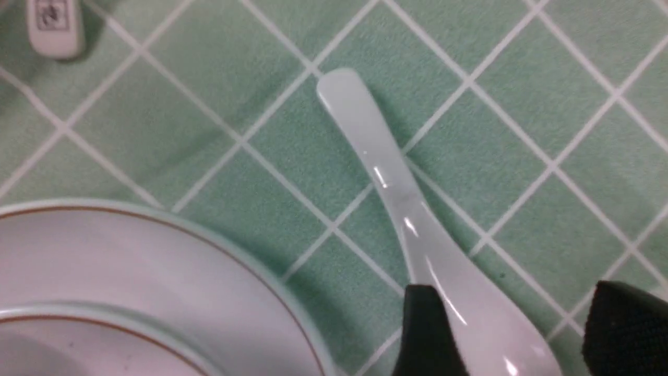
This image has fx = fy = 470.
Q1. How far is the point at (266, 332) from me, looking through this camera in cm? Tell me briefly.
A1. Approximately 16.4 centimetres.

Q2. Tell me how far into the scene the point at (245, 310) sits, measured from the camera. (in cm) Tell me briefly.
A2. Close to 16.2 centimetres.

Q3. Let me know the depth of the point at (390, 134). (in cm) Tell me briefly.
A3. Close to 18.1 centimetres.

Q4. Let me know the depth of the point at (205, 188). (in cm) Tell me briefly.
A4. The camera is 17.5 centimetres from the point at (205, 188).

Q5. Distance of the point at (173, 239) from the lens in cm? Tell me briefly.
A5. Looks like 15.7 centimetres.

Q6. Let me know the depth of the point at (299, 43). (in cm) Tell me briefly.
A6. Approximately 17.6 centimetres.

